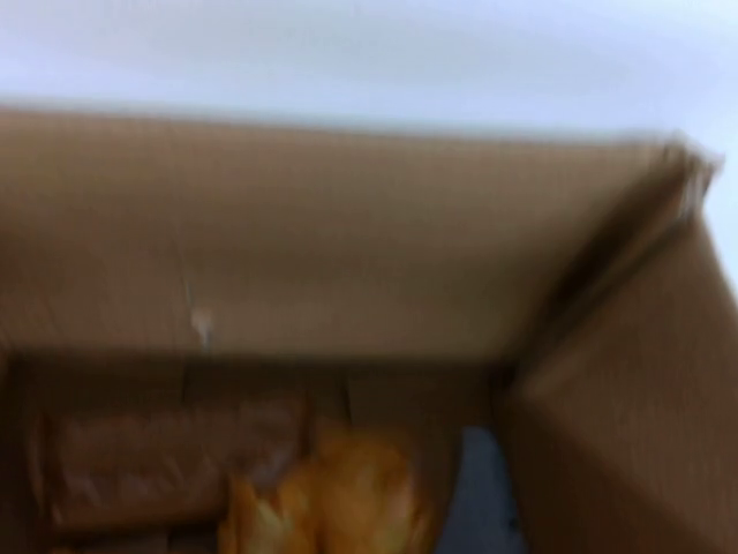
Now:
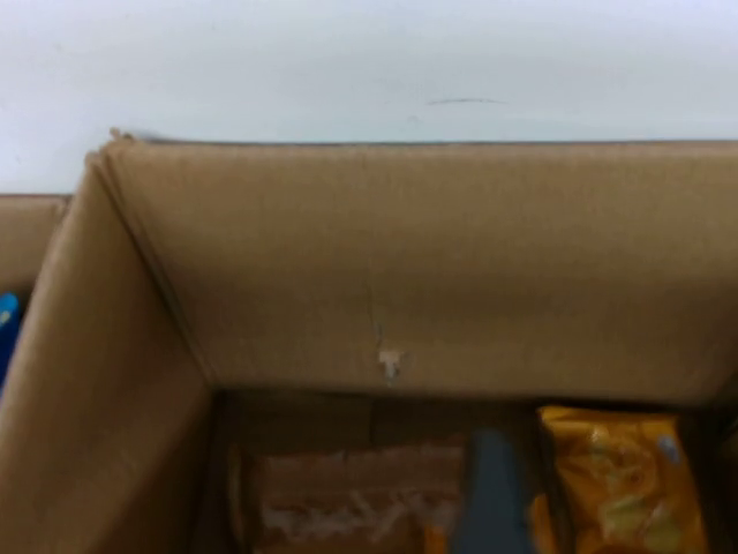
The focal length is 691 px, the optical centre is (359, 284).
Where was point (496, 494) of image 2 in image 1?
on the gripper
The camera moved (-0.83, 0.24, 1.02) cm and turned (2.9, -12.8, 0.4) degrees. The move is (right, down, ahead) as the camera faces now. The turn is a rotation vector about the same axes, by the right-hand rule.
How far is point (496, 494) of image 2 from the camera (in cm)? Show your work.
In image 1: it moves with the camera, so can't triangulate
Depth ≈ 9.1 cm
